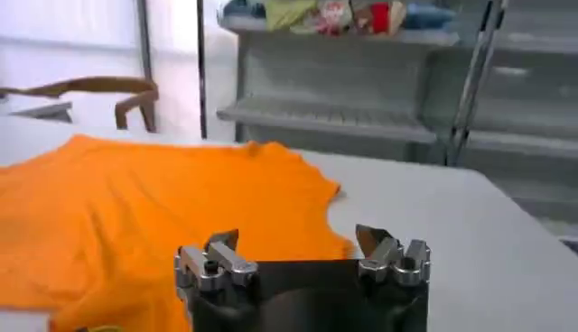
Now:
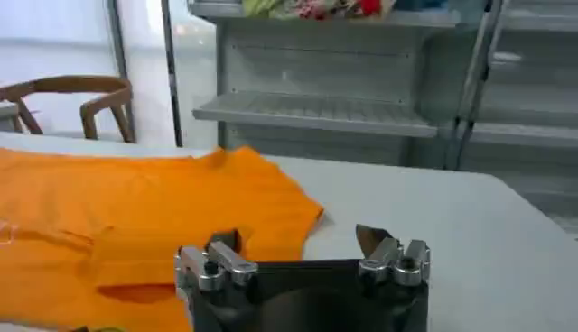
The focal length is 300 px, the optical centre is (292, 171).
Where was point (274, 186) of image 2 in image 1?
[299, 171]
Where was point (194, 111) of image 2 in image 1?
[218, 112]
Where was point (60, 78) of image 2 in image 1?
[92, 78]
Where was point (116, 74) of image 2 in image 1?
[142, 76]
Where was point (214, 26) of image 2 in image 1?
[236, 37]
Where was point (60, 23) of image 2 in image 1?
[93, 29]
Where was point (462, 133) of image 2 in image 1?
[459, 141]
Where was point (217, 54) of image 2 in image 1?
[238, 62]
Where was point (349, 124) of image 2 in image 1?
[357, 129]
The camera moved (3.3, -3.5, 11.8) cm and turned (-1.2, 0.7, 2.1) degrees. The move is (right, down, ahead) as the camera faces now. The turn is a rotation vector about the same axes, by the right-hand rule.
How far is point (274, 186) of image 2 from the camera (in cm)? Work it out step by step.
Same point in image 1: (299, 171)
Lens distortion: small
Corrected for the turn = (299, 171) rotated by (1.2, -0.7, -2.1) degrees = (295, 165)
Parallax in x = 295 - 274 = 21 px
Pixels from centre = 295 - 292 = 3 px
Depth = (focal length · move right - pixels from centre · move ahead) / parallax = (300 · 3.3 - 3 · 11.8) / 21 = (990 - 35.4) / 21 = 954.6 / 21 = 45.5 cm
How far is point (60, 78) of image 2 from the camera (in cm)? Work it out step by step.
Same point in image 1: (92, 78)
Lens distortion: small
Corrected for the turn = (92, 78) rotated by (1.2, -0.7, -2.1) degrees = (82, 78)
Parallax in x = 82 - 60 = 22 px
Pixels from centre = 82 - 292 = -210 px
Depth = (focal length · move right - pixels from centre · move ahead) / parallax = (300 · 3.3 - (-210) · 11.8) / 22 = (990 - (-2478)) / 22 = 3468 / 22 = 157.6 cm
